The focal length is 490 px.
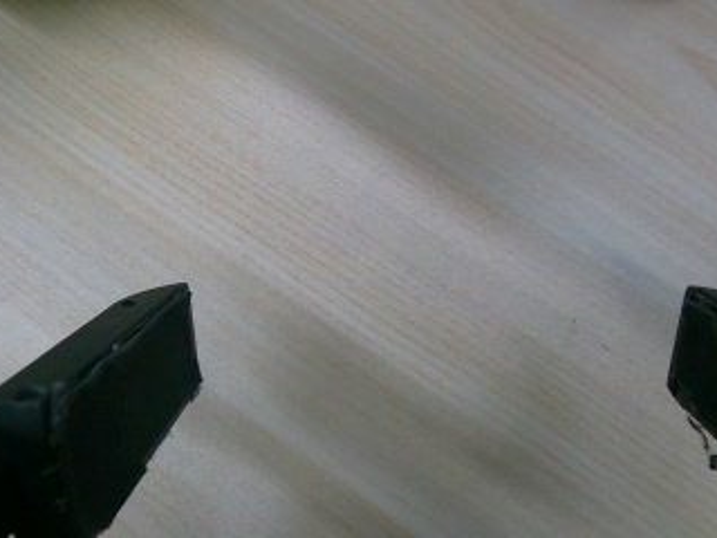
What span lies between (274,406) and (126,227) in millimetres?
60

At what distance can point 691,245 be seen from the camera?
12.1 centimetres

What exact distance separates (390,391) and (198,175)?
0.245 feet

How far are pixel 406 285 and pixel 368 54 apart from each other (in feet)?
0.218

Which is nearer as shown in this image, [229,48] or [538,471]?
[538,471]

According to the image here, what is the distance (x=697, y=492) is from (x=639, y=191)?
75 millimetres

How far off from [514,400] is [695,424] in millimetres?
43

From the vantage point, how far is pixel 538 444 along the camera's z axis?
0.368 ft

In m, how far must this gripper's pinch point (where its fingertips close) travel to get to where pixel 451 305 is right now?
0.012

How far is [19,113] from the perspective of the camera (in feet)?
0.449

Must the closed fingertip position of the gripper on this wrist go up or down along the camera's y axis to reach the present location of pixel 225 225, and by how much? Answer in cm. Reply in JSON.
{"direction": "up", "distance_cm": 1.8}

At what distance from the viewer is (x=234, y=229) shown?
127 millimetres

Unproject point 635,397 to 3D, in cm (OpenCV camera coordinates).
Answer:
(6.7, 3.1, 11.4)

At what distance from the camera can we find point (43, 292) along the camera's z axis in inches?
4.94

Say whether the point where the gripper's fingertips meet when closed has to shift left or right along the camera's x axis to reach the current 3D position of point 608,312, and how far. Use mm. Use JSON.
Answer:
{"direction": "right", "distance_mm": 47}

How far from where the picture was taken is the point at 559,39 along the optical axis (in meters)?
0.135

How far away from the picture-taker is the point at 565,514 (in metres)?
0.109

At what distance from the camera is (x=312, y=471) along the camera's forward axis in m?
0.114

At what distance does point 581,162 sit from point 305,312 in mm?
83

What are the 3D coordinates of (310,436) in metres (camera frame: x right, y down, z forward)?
(-0.011, 0.039, 0.115)

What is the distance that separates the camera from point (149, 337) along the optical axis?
77 millimetres

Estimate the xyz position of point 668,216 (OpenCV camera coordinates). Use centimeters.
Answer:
(8.2, -1.4, 12.3)

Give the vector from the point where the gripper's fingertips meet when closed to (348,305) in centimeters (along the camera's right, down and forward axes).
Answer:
(-1.8, 0.3, 1.0)
